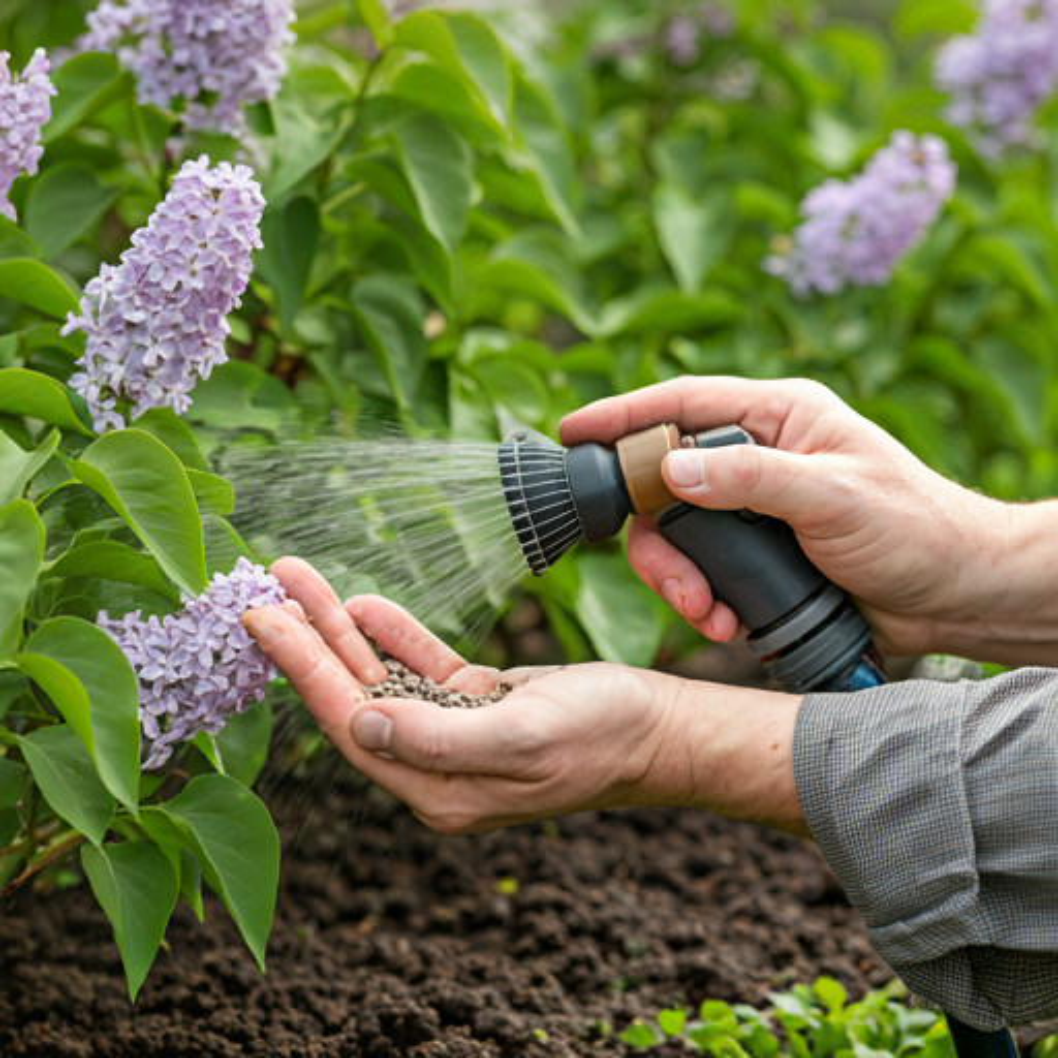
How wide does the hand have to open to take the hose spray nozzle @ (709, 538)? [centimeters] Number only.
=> 5.1
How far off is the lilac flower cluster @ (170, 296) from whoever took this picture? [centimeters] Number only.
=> 64.7
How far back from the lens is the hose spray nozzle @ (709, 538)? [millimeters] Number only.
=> 723
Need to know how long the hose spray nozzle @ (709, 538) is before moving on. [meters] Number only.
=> 0.172
